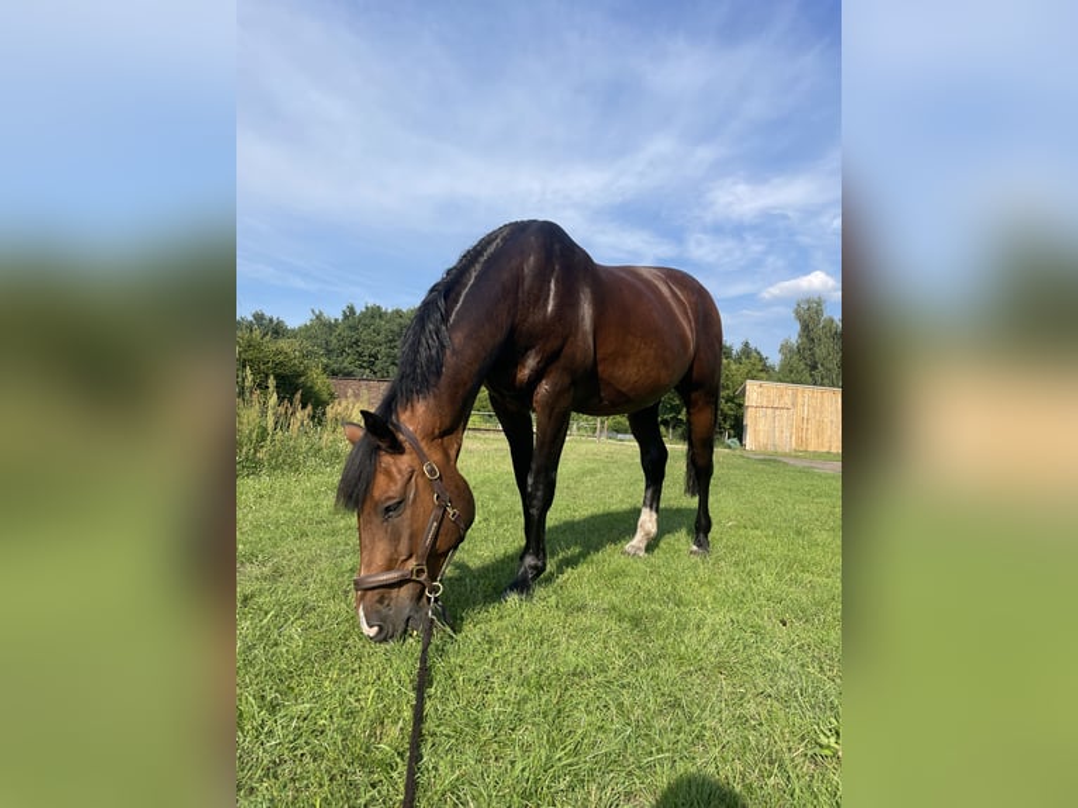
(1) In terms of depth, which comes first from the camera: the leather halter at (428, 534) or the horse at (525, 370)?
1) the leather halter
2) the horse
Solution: 1) the leather halter
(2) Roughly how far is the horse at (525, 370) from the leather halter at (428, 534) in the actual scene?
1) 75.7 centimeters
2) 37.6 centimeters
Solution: 1) 75.7 centimeters
